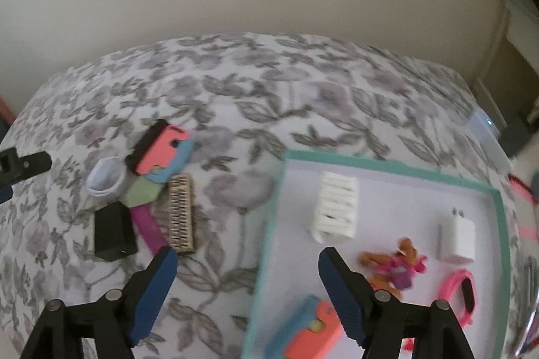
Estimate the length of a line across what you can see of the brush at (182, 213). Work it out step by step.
Real size ≈ 2.5 cm
Endpoints: (167, 214), (193, 213)
Size in pixels = √((193 − 167)² + (214 − 213)²) = 26 px
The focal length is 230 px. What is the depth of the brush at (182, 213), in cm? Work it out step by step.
Distance from the camera = focal length × real size / size in pixels = 230 × 2.5 / 26 = 22.1 cm
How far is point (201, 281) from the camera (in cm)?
19.3
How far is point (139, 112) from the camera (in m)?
0.31
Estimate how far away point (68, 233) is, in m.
0.23
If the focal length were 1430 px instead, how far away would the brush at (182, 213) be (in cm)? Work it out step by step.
Distance from the camera = focal length × real size / size in pixels = 1430 × 2.5 / 26 = 137.5 cm
